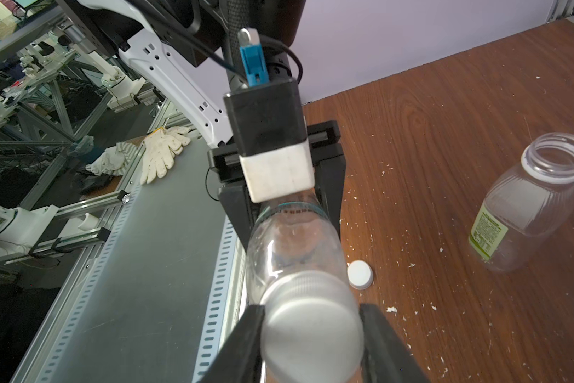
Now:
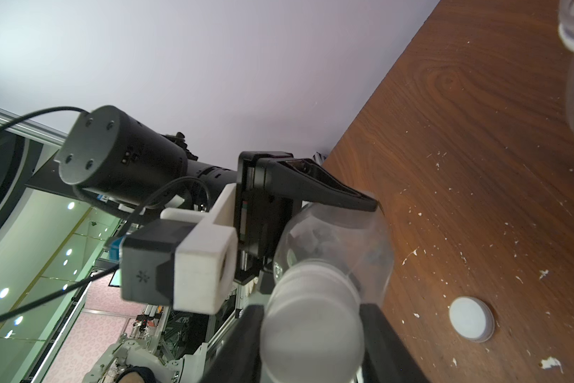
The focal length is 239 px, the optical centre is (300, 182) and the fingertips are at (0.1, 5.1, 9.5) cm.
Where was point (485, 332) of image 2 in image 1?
[365, 284]
